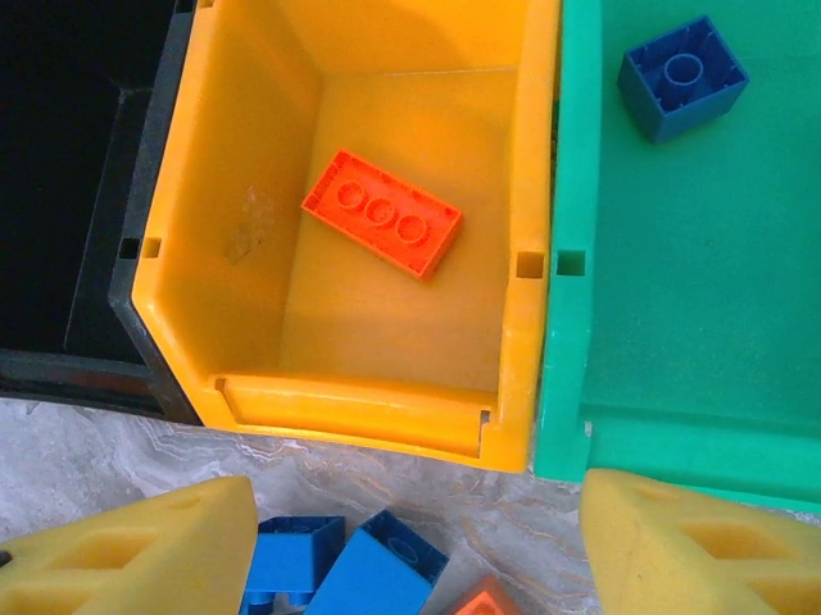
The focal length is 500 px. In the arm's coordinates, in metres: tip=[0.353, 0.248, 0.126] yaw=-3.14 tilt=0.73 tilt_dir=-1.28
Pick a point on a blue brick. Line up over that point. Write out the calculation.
Blue brick: pixel (683, 80)
Spot straight below the gripper: (474, 471)
Gap right in the image ~ 0.085 m
Gap up in the image ~ 0.140 m
Image right, in the arm's axes = (cos(yaw), sin(yaw)) = (cos(-3.14), sin(-3.14)) = (-1.000, -0.002)
Image up, in the arm's axes = (-sin(yaw), cos(yaw)) = (0.002, -1.000)
Move = gap right * image right + gap up * image up = 0.085 * (-1.000, -0.002) + 0.140 * (0.002, -1.000) = (-0.085, -0.140) m
Target = tip + move = (0.353, 0.248) + (-0.085, -0.140) = (0.268, 0.108) m
Distance to move = sqrt((-0.085)**2 + (-0.140)**2) = 0.164 m
Lined up before moving (within 0.02 m)? 0.164 >= 0.02, so no
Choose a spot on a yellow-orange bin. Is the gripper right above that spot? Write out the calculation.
Yellow-orange bin: pixel (289, 333)
Spot straight below the gripper: (474, 471)
Gap right in the image ~ -0.082 m
Gap up in the image ~ 0.056 m
Image right, in the arm's axes = (cos(yaw), sin(yaw)) = (cos(-3.14), sin(-3.14)) = (-1.000, -0.002)
Image up, in the arm's axes = (-sin(yaw), cos(yaw)) = (0.002, -1.000)
Move = gap right * image right + gap up * image up = -0.082 * (-1.000, -0.002) + 0.056 * (0.002, -1.000) = (0.082, -0.056) m
Target = tip + move = (0.353, 0.248) + (0.082, -0.056) = (0.435, 0.192) m
Distance to move = sqrt(0.082**2 + (-0.056)**2) = 0.099 m
Lined up (within 0.02 m)? 0.099 >= 0.02, so no
